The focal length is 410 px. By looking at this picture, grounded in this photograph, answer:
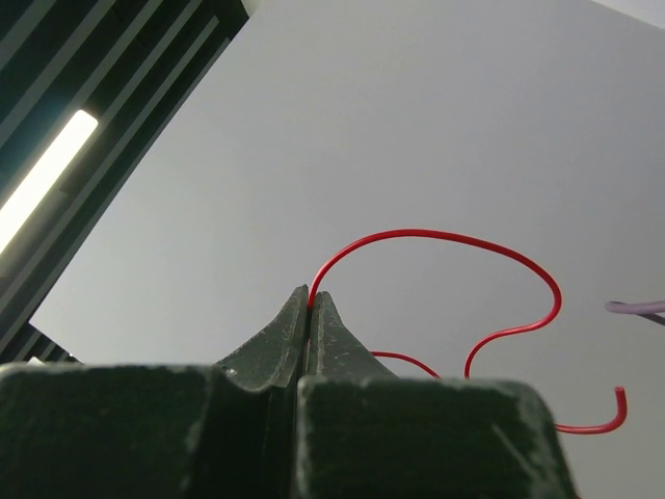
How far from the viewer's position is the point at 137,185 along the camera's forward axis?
882 millimetres

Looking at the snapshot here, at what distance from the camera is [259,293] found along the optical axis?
0.81 meters

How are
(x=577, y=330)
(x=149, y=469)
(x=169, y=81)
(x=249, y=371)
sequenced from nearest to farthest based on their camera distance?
(x=149, y=469), (x=249, y=371), (x=577, y=330), (x=169, y=81)

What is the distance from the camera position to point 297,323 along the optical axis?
109 millimetres

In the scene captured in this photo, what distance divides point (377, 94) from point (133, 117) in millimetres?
1662

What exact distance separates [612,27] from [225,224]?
87.0 cm

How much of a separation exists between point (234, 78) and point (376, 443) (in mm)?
978

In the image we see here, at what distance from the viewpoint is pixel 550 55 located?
809mm

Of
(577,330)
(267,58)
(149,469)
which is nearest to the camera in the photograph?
(149,469)

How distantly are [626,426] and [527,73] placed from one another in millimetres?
675

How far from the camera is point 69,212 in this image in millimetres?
2001

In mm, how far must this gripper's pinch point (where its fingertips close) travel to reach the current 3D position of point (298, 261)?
658

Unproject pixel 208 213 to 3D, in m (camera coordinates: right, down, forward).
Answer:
(-0.256, -0.080, 0.847)

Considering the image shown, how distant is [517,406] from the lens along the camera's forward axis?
0.107 ft

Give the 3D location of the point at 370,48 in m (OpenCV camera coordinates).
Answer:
(0.084, -0.436, 0.865)

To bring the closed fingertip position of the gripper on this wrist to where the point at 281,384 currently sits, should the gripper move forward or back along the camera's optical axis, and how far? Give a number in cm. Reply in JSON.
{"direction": "back", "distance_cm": 7.9}

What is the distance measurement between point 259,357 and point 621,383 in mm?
822

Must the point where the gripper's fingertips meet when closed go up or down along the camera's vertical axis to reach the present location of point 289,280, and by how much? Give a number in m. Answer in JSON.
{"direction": "down", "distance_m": 0.037}

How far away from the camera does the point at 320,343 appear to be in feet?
0.31

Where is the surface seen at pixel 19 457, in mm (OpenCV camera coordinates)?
(-23, 15, 30)

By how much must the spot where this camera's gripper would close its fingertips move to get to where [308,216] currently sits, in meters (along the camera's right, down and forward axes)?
(-0.040, -0.089, 0.669)

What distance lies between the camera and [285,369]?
7.9cm

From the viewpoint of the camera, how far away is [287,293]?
2.616 ft

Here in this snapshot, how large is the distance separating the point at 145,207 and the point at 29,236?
4.845 feet

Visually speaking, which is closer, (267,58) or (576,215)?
(576,215)

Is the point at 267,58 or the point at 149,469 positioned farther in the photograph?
the point at 267,58

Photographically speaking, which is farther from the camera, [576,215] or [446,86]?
[446,86]
